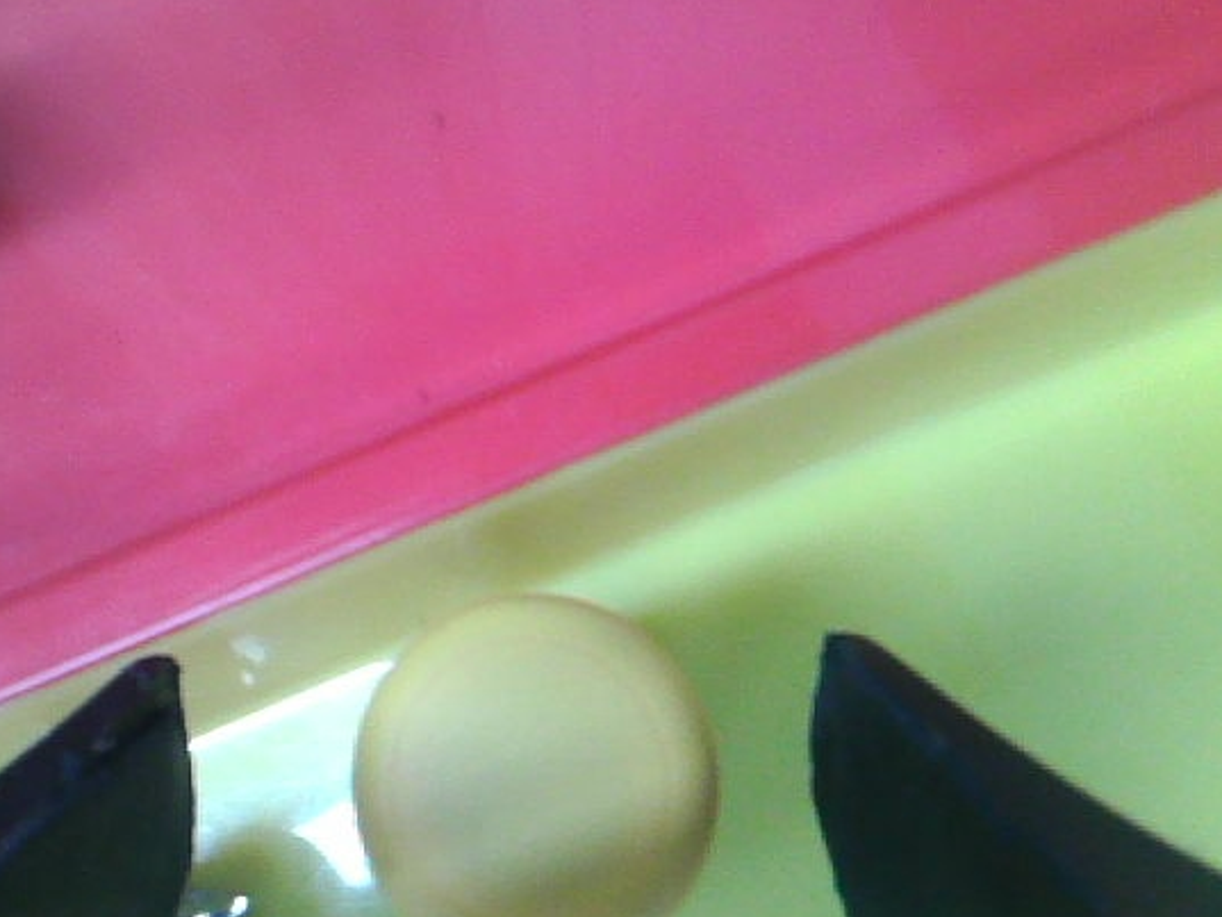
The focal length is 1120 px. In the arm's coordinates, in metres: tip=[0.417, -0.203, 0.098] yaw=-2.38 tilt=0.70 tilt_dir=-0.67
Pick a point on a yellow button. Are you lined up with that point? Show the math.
Yellow button: pixel (535, 781)
Spot straight below the gripper: (522, 734)
Offset right in the image ~ 0.001 m
Offset up in the image ~ -0.005 m
Image right, in the arm's axes = (cos(yaw), sin(yaw)) = (cos(-2.38), sin(-2.38)) = (-0.724, -0.690)
Image up, in the arm's axes = (-sin(yaw), cos(yaw)) = (0.690, -0.724)
Move = offset right * image right + offset up * image up = 0.001 * (-0.724, -0.690) + (-0.005) * (0.690, -0.724) = (-0.004, 0.003) m
Target = tip + move = (0.417, -0.203) + (-0.004, 0.003) = (0.413, -0.200) m
Length of the move = sqrt((-0.004)**2 + 0.003**2) = 0.005 m
Lined up (within 0.02 m)? 0.005 < 0.02, so yes
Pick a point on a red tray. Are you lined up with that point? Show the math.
Red tray: pixel (344, 205)
Spot straight below the gripper: (522, 734)
Offset right in the image ~ -0.040 m
Offset up in the image ~ 0.104 m
Image right, in the arm's axes = (cos(yaw), sin(yaw)) = (cos(-2.38), sin(-2.38)) = (-0.724, -0.690)
Image up, in the arm's axes = (-sin(yaw), cos(yaw)) = (0.690, -0.724)
Move = offset right * image right + offset up * image up = -0.040 * (-0.724, -0.690) + 0.104 * (0.690, -0.724) = (0.101, -0.048) m
Target = tip + move = (0.417, -0.203) + (0.101, -0.048) = (0.518, -0.251) m
Length of the move = sqrt(0.101**2 + (-0.048)**2) = 0.112 m
Lined up (within 0.02 m)? 0.112 >= 0.02, so no
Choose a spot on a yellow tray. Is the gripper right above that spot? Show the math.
Yellow tray: pixel (1002, 499)
Spot straight below the gripper: (522, 734)
Offset right in the image ~ 0.075 m
Offset up in the image ~ 0.042 m
Image right, in the arm's axes = (cos(yaw), sin(yaw)) = (cos(-2.38), sin(-2.38)) = (-0.724, -0.690)
Image up, in the arm's axes = (-sin(yaw), cos(yaw)) = (0.690, -0.724)
Move = offset right * image right + offset up * image up = 0.075 * (-0.724, -0.690) + 0.042 * (0.690, -0.724) = (-0.025, -0.082) m
Target = tip + move = (0.417, -0.203) + (-0.025, -0.082) = (0.392, -0.285) m
Length of the move = sqrt((-0.025)**2 + (-0.082)**2) = 0.086 m
Lined up (within 0.02 m)? 0.086 >= 0.02, so no
